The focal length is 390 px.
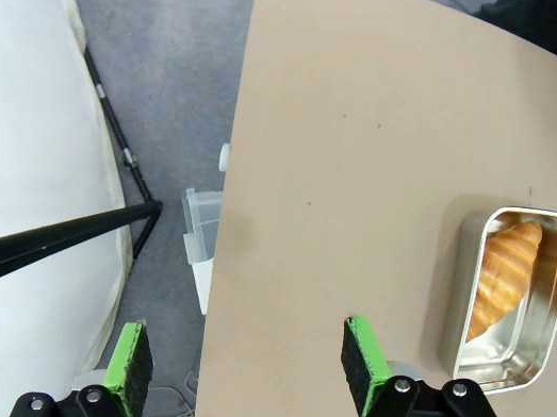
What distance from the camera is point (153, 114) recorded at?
3.906 ft

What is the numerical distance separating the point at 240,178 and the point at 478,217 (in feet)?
0.753

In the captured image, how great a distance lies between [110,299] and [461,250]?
1045 millimetres

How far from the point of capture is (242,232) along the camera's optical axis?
1.105 ft

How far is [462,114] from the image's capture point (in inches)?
13.58

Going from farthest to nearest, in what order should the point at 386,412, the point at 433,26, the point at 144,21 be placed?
the point at 144,21 → the point at 433,26 → the point at 386,412

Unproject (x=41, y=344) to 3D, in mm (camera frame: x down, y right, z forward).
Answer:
(269, -478, 642)

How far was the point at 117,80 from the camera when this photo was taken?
1171 millimetres

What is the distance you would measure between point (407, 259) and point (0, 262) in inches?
15.47

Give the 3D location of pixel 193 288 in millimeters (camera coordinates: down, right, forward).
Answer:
(267, -284, 1249)

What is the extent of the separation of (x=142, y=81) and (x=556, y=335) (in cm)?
126.8

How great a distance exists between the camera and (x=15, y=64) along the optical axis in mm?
697

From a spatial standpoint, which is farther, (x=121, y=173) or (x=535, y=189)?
(x=121, y=173)

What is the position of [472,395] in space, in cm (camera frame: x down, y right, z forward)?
(5.2, 5.5, 9.0)

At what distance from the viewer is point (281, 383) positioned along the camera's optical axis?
0.352 meters

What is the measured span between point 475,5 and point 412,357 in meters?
1.422

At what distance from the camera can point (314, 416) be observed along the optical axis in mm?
359

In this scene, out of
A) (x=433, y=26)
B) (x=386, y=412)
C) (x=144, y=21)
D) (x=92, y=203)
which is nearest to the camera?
(x=386, y=412)

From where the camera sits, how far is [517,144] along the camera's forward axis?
1.156ft

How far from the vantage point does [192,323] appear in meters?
1.260

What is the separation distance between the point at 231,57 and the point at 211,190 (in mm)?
441
